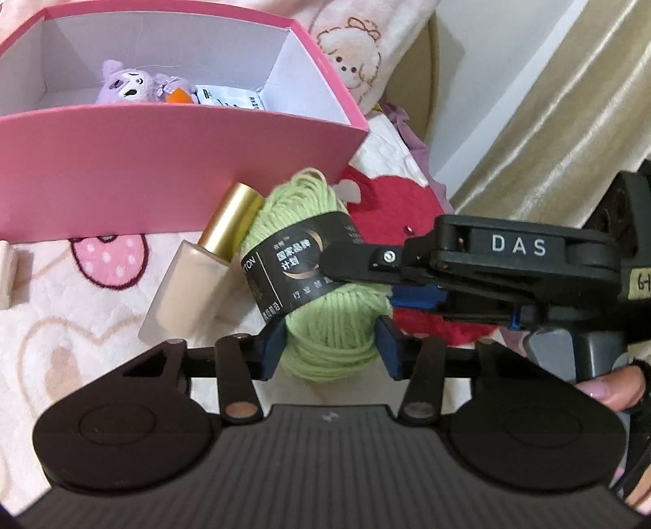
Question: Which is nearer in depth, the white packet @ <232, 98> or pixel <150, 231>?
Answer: Looking at the white packet @ <232, 98> and pixel <150, 231>, the camera sits closer to pixel <150, 231>.

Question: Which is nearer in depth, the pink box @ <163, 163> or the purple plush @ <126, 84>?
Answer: Looking at the pink box @ <163, 163> and the purple plush @ <126, 84>, the camera sits closer to the pink box.

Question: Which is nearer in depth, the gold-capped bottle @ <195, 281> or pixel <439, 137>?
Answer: Looking at the gold-capped bottle @ <195, 281> and pixel <439, 137>, the camera sits closer to the gold-capped bottle @ <195, 281>.

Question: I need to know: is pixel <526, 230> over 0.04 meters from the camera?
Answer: yes

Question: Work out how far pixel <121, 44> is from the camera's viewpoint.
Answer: Relative to the camera, pixel <121, 44> sits at a depth of 19.3 centimeters.

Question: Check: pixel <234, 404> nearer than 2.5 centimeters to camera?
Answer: no

